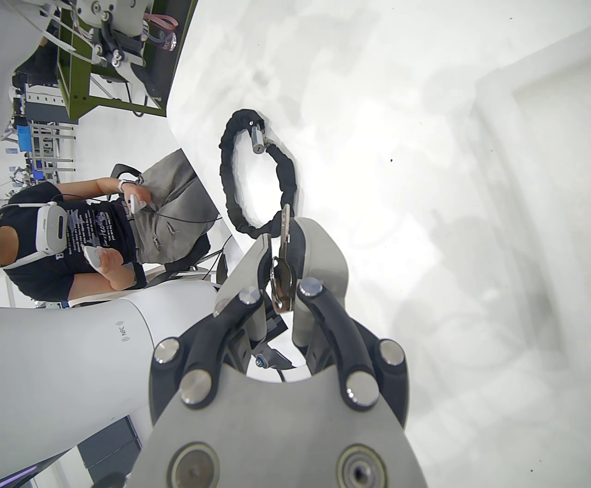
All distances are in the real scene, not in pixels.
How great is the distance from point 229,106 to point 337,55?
22.8 centimetres

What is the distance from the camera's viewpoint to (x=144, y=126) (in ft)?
7.203

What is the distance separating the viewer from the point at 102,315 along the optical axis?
14.85 inches

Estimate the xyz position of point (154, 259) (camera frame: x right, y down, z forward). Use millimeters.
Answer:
(-550, 94, 916)

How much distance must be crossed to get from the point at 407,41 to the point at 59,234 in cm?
97.6

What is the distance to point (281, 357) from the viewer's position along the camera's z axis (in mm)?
864

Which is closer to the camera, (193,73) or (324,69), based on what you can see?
(324,69)

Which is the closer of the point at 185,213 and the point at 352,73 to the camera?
the point at 352,73

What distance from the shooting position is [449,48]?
0.196m

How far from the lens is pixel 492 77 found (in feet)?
0.591

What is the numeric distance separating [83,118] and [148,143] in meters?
3.285

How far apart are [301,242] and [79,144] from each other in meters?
6.168

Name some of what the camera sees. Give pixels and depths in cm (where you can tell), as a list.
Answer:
- flat silver metal key (286, 222)
- lock (226, 185): 42.4 cm

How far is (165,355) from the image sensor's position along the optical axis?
70 millimetres

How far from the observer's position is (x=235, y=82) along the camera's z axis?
15.51 inches

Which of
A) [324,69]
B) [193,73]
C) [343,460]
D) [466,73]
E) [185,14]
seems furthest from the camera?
[185,14]

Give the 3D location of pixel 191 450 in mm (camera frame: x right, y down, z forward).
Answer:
(-22, 50, 48)

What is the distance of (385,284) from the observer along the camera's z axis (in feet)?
0.920
